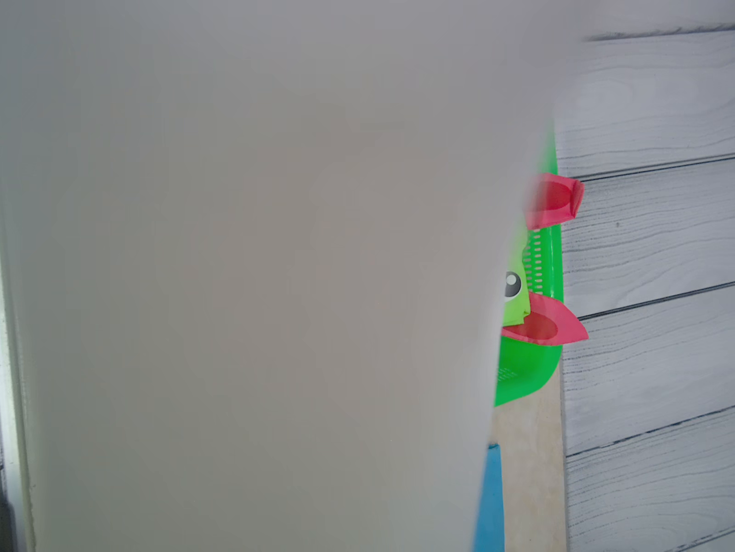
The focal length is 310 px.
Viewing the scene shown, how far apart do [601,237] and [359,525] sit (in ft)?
1.991

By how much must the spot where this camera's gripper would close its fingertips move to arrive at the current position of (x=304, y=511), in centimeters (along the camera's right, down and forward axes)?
(-4.9, 14.2, 17.2)

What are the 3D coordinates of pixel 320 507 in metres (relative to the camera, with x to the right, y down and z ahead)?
(-0.011, 0.051, 0.070)

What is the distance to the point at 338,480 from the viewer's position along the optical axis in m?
0.286

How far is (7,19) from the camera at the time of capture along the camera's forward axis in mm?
226

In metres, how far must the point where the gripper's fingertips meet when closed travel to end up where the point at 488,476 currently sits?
0.436

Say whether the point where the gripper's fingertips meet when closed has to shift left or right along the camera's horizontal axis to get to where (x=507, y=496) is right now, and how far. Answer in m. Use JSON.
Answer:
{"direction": "right", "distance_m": 0.222}

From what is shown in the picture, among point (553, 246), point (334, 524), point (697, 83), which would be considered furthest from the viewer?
point (697, 83)

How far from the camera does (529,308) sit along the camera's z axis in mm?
395

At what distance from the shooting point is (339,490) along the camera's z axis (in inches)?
11.30

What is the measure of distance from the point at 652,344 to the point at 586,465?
0.704ft

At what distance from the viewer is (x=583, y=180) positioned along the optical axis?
553mm

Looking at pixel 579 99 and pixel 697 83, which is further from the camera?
pixel 579 99

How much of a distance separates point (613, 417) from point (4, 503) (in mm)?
738

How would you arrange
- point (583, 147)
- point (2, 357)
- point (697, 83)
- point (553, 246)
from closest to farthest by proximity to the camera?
point (2, 357)
point (553, 246)
point (697, 83)
point (583, 147)

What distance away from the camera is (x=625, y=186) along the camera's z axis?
513 millimetres

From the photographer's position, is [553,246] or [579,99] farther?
[579,99]

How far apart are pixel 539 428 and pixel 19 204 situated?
0.693 meters

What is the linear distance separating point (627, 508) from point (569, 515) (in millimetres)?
93

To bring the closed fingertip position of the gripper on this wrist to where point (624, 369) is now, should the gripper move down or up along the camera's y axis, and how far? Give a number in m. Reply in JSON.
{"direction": "down", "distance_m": 0.080}

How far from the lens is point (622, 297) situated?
0.513 meters

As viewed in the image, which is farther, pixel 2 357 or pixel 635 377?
pixel 635 377

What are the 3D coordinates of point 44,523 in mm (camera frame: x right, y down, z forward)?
(-260, 185, 214)

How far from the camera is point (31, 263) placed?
22.5 centimetres

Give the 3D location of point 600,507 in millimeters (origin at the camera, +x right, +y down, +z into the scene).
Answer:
(377, 353, 522)

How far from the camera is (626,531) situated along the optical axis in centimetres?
49.7

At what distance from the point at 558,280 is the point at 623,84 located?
330mm
